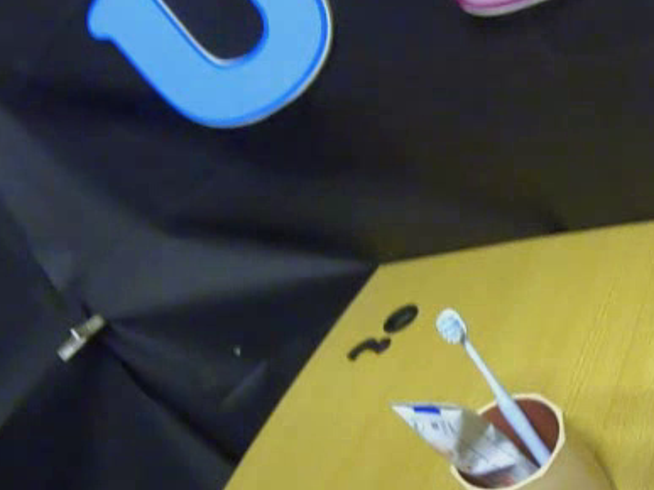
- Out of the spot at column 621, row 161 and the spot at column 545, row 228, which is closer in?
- The spot at column 621, row 161 is closest.
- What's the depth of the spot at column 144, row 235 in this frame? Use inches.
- 33.0 inches from the camera.
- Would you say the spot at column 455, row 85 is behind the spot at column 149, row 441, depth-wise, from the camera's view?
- No.
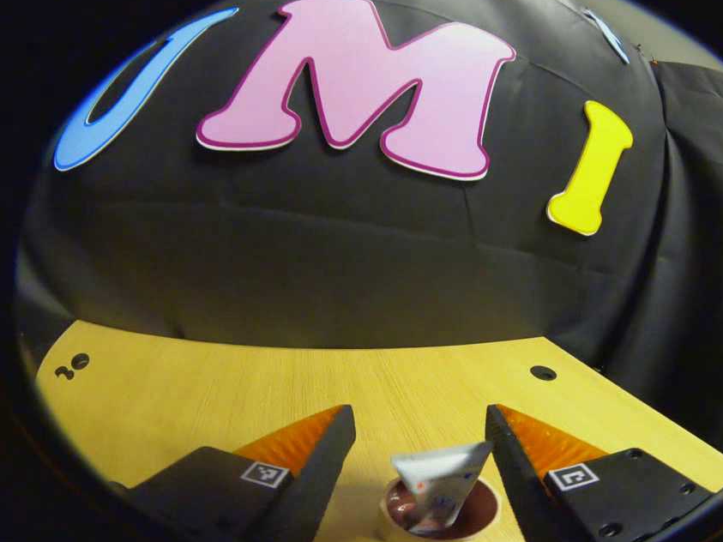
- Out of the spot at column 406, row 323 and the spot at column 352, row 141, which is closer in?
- The spot at column 352, row 141 is closest.
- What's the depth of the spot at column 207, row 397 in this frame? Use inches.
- 11.0 inches from the camera.
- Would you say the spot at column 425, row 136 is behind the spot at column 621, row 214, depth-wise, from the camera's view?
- No.
